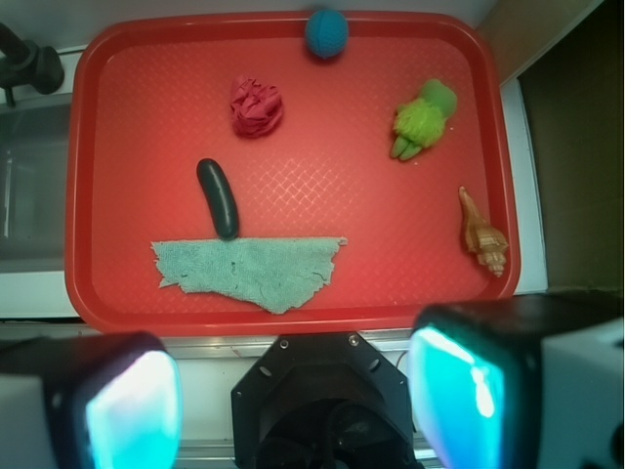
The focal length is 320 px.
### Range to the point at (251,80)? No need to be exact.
0.28 metres

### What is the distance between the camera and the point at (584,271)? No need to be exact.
0.27 metres

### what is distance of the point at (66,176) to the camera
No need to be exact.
0.29 metres

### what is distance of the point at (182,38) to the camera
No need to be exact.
0.31 metres

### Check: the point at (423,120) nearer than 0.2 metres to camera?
no

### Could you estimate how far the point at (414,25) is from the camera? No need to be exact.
0.31 metres

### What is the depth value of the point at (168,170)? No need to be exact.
0.30 metres

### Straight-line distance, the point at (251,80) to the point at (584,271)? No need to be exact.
0.34 metres

